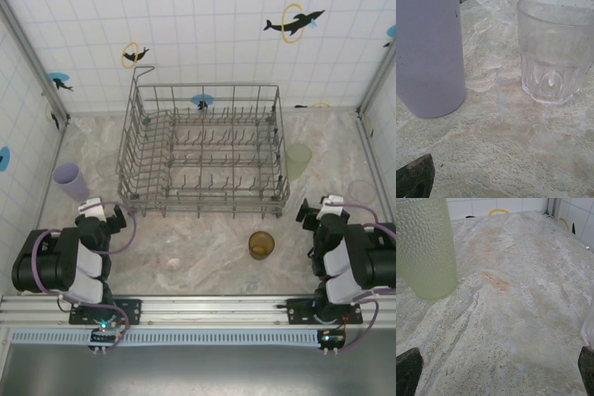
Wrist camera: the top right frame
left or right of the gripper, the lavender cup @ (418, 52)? Left.
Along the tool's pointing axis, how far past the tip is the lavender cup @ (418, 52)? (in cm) About 5.2 centimetres.
